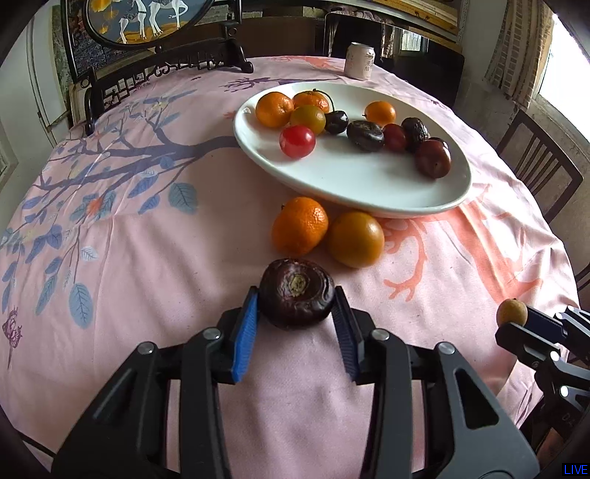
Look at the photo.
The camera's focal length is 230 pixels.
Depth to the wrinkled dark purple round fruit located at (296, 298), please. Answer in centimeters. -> 10.9
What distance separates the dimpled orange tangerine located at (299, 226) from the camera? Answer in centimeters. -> 12.9
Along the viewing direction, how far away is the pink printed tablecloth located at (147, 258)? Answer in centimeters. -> 13.9
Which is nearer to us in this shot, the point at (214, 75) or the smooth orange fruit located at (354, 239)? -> smooth orange fruit located at (354, 239)
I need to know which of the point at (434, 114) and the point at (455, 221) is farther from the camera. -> point at (434, 114)
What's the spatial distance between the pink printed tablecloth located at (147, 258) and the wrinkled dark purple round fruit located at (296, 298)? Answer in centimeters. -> 11.3
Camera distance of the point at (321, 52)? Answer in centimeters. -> 86.8
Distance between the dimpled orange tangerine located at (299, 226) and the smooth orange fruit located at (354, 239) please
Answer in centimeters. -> 3.3
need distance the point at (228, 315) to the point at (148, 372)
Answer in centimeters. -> 4.7
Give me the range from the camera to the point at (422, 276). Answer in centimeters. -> 14.6
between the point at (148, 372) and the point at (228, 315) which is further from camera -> point at (228, 315)
